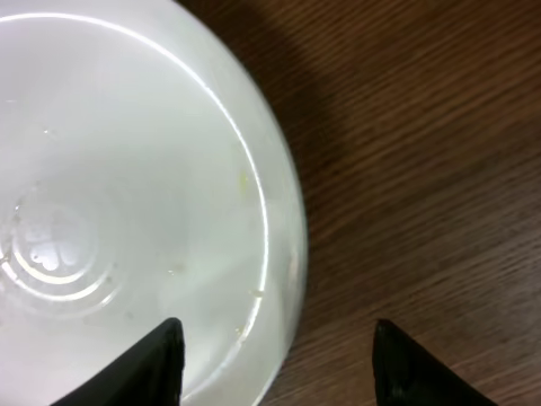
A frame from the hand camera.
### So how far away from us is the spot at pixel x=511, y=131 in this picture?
11.9 cm

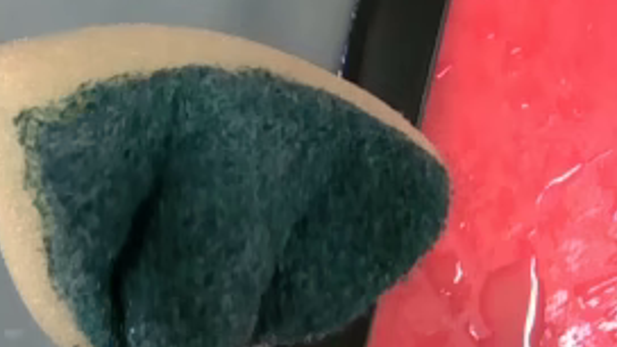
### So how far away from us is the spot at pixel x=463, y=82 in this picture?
22.7 cm

